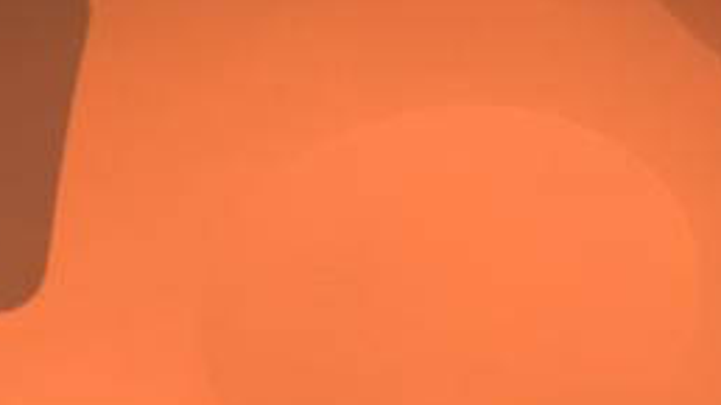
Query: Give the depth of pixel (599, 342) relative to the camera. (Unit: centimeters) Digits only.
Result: 14.6
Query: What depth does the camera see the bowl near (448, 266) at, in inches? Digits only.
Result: 5.4
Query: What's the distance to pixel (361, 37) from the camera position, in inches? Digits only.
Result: 4.6
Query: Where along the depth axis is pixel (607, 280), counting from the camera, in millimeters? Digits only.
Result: 140
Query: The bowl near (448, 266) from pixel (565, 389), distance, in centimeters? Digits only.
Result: 3.0
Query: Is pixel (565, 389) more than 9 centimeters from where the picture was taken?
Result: Yes
